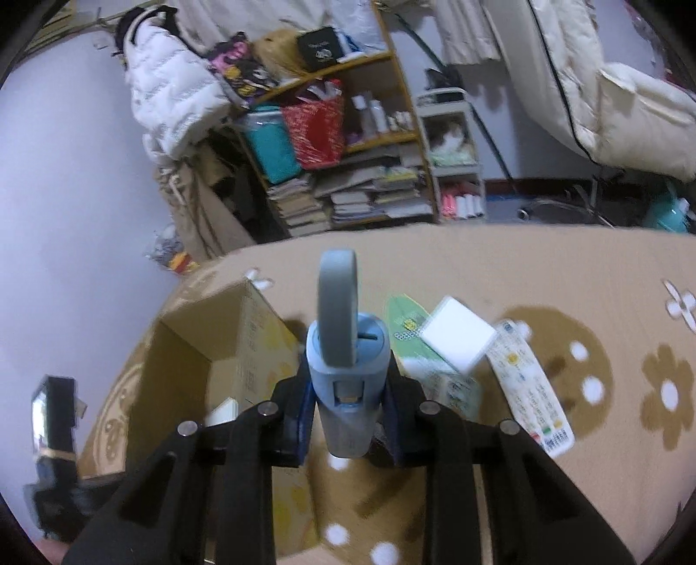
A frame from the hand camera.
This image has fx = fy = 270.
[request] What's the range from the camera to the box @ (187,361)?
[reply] 11.0 inches.
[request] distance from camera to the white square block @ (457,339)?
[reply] 8.5 inches.
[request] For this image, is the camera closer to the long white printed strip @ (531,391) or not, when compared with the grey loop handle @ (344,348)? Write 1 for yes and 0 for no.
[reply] 0
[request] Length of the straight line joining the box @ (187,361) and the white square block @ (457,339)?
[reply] 11.9 inches.
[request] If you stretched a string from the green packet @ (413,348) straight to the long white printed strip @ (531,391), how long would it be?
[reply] 5.0 inches.
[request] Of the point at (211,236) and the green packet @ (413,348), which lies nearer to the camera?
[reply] The green packet @ (413,348).
